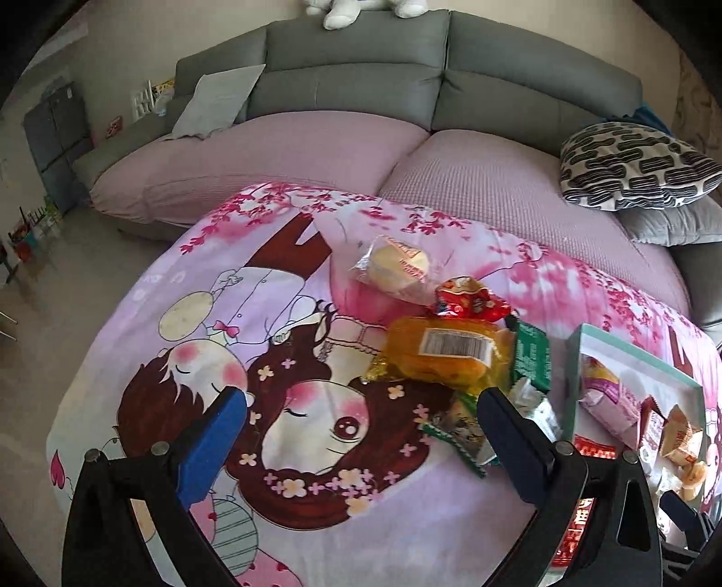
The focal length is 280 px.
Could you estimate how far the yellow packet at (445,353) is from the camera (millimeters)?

169 mm.

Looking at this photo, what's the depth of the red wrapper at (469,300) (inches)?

8.6 in.

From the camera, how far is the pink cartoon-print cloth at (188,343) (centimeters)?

22.2 cm.

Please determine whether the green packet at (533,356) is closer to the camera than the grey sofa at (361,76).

Yes.

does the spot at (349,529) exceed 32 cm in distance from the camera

No.

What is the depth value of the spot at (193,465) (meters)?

0.061 m.

